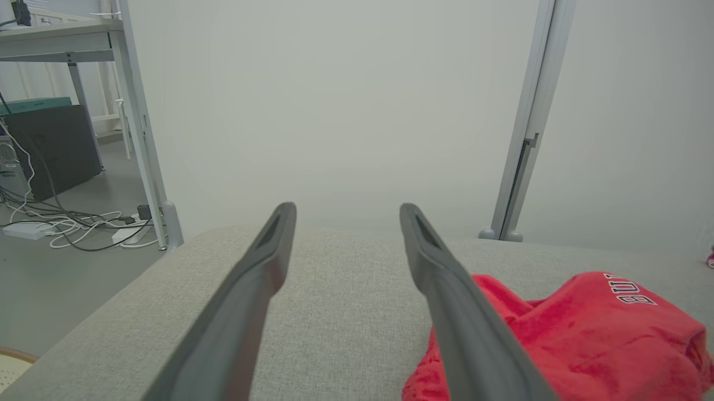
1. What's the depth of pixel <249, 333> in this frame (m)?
0.063 meters.
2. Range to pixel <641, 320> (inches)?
7.3 inches.
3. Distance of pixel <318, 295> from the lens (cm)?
32.4 centimeters.
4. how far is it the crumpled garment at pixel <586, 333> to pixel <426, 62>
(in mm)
596 millimeters.
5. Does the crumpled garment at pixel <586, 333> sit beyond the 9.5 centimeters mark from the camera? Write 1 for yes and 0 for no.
1
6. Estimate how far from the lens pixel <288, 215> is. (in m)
0.095 meters.
